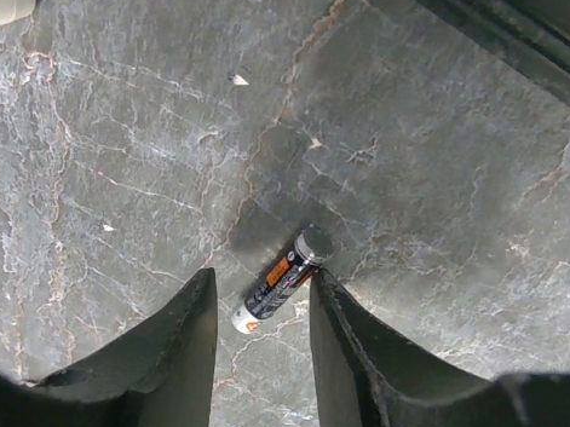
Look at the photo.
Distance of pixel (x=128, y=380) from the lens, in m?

Close to 0.073m.

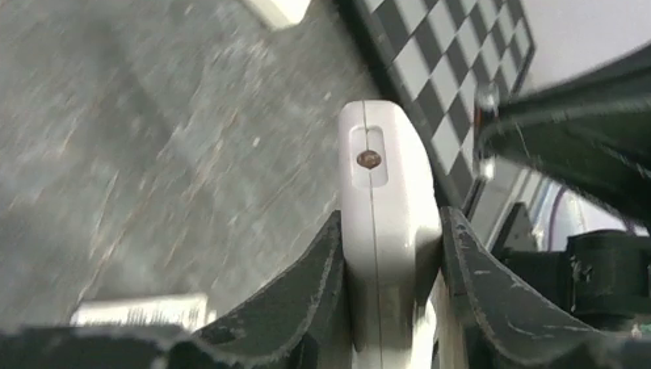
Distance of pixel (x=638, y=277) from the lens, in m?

Close to 0.437m.

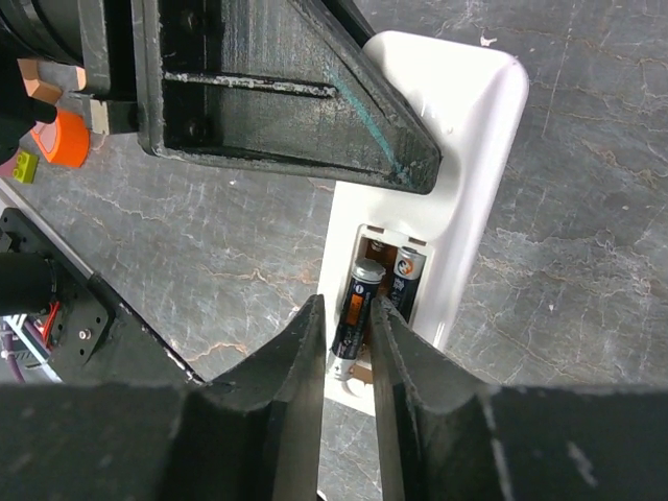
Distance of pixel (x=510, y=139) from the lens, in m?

Close to 0.125m.

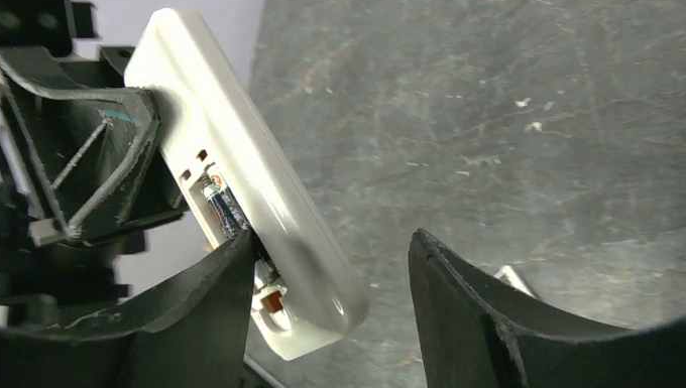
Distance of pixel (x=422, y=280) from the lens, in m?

Close to 0.127m.

